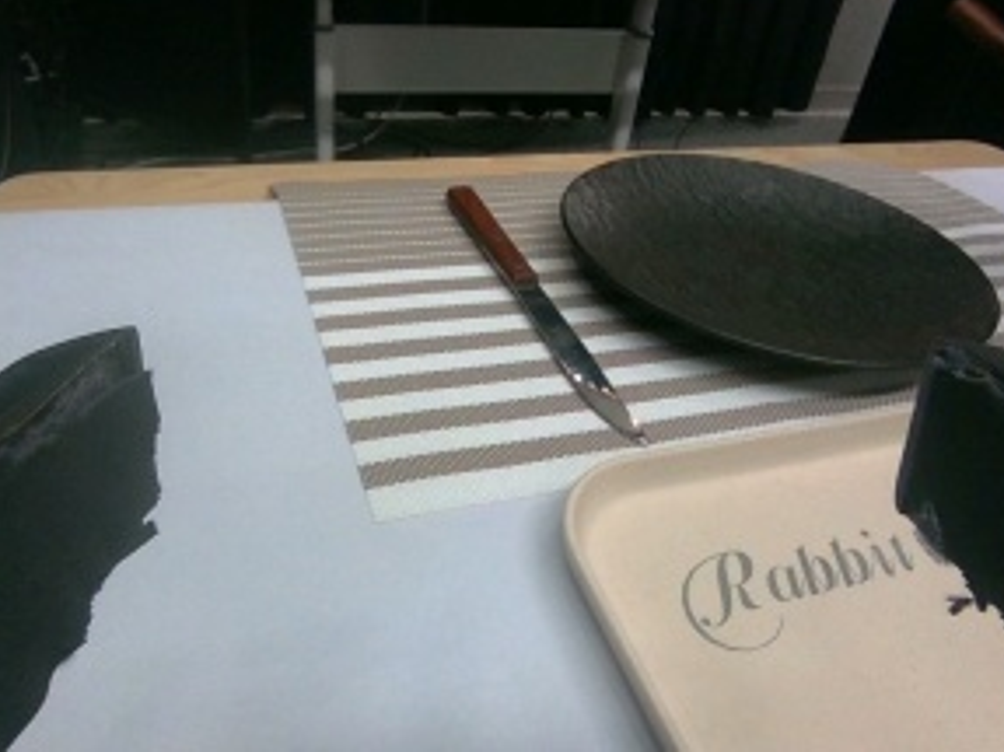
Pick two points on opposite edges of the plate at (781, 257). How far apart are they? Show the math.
Real span ~ 20.2 cm
Edges: (562, 206), (997, 315)
Span in pixels = sqrt((997 - 562)**2 + (315 - 206)**2) = 448 px
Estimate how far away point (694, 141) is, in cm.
238.3
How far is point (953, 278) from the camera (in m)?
0.370
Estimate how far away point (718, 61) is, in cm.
242.7
